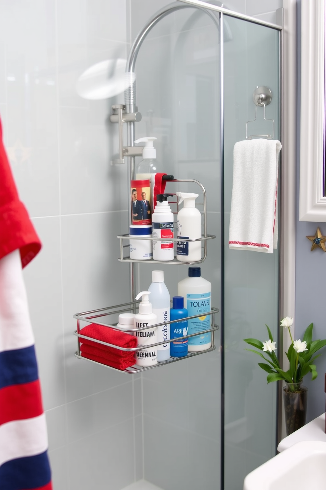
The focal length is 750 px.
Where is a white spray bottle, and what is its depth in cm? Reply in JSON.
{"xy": [147, 333], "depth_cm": 180.1}
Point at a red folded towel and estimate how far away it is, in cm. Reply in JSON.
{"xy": [108, 338], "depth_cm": 183.1}
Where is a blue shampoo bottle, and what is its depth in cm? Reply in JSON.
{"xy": [178, 328], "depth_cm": 185.9}
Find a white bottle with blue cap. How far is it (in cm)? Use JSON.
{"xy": [197, 306], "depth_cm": 188.1}
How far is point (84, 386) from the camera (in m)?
2.118
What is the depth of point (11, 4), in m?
1.854
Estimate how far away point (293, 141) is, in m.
1.862
